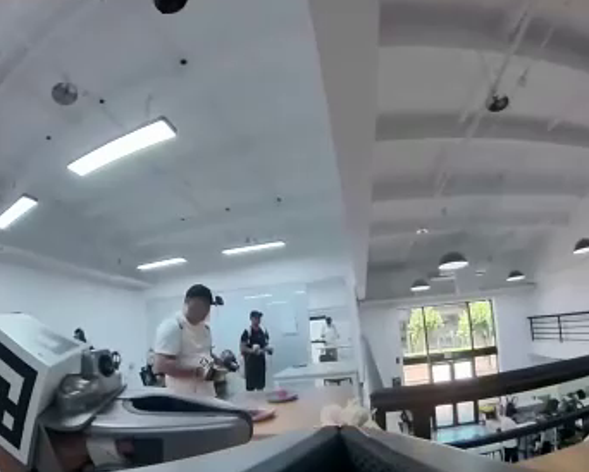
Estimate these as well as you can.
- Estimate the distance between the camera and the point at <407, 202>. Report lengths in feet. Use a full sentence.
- From the lens, the point at <407, 202> is about 15.9 ft away.
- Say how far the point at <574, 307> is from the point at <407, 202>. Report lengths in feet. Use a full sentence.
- The straight-line distance between the point at <574, 307> and the point at <407, 202> is 17.1 ft.
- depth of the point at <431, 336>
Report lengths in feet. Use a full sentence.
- As far as I can tell, the point at <431, 336> is 20.5 ft from the camera.
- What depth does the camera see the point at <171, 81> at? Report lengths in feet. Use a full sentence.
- The point at <171, 81> has a depth from the camera of 8.8 ft.
